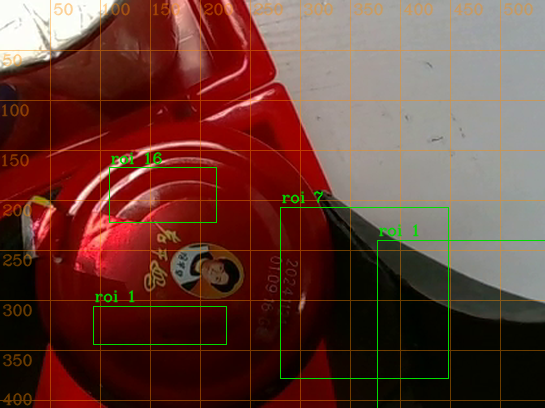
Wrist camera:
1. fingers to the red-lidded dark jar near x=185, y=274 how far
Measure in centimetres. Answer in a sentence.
The red-lidded dark jar near x=185, y=274 sits 4.8 centimetres from the gripper's fingertips.
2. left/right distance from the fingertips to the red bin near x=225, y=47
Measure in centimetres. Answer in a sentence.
With respect to the gripper tips, the lateral displacement of the red bin near x=225, y=47 is 1.1 centimetres to the right.
